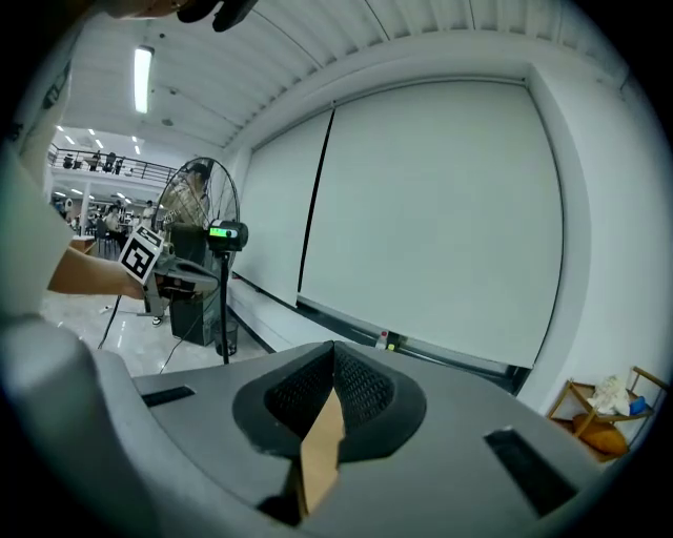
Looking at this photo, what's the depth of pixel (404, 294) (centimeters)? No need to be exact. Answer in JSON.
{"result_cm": 89}
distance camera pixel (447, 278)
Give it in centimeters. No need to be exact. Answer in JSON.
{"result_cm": 76}
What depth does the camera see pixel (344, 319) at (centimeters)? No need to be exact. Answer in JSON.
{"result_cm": 121}
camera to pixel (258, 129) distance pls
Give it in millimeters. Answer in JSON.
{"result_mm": 1732}
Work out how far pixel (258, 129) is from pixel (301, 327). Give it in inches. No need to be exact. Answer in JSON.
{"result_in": 105}
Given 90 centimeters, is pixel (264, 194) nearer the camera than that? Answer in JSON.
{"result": false}
